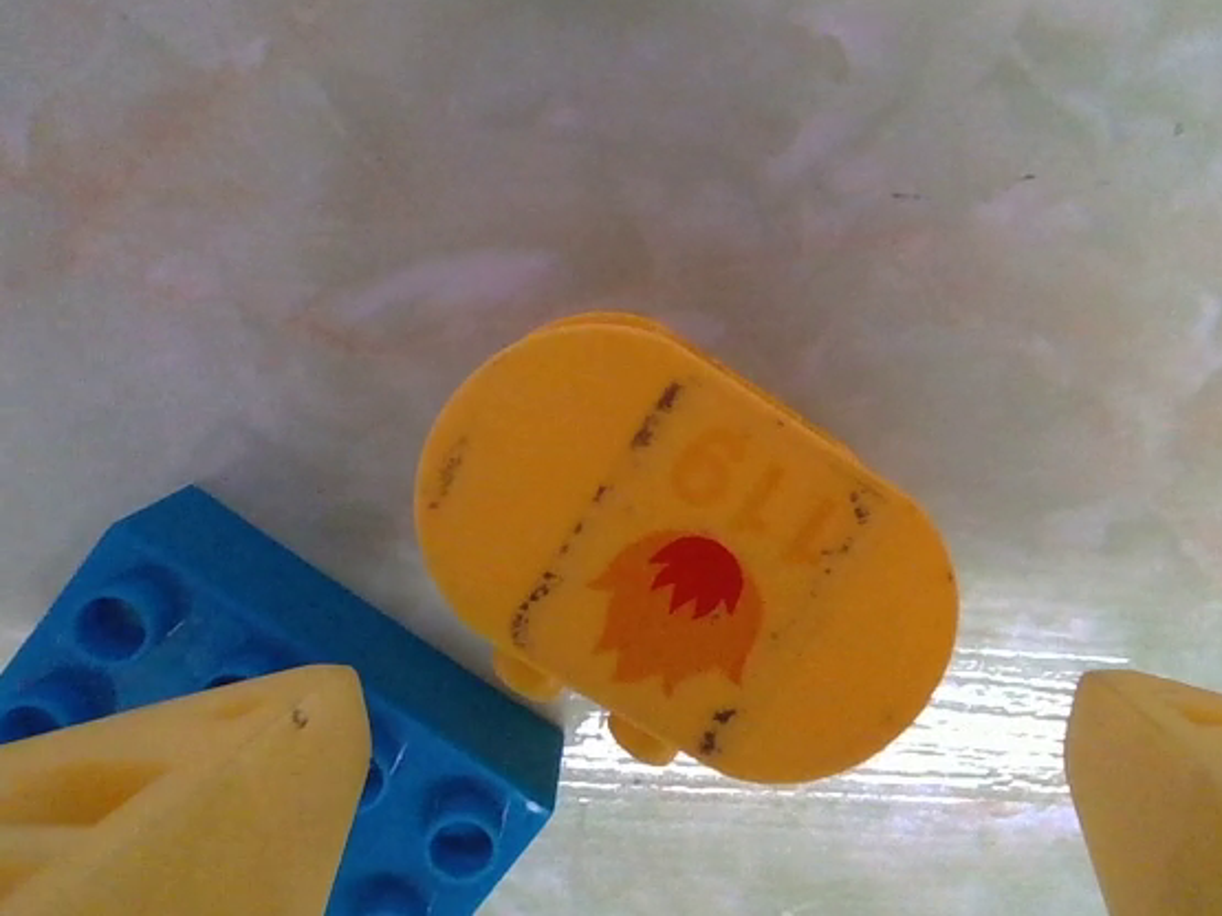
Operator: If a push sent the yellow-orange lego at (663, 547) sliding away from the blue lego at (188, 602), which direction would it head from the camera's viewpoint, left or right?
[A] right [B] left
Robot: A
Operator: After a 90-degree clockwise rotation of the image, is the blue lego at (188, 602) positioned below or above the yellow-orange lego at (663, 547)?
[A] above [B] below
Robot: A
